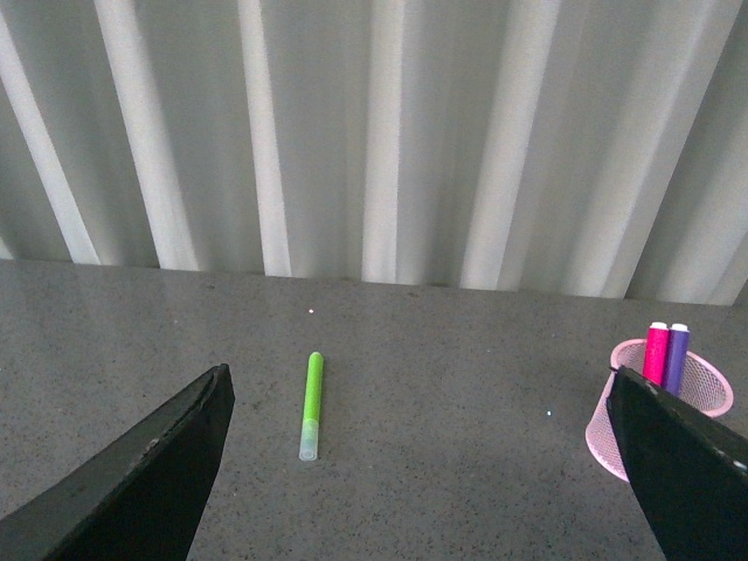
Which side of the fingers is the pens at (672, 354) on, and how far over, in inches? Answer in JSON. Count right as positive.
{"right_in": 8.9}
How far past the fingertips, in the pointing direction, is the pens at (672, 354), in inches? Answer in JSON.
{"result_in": 8.3}
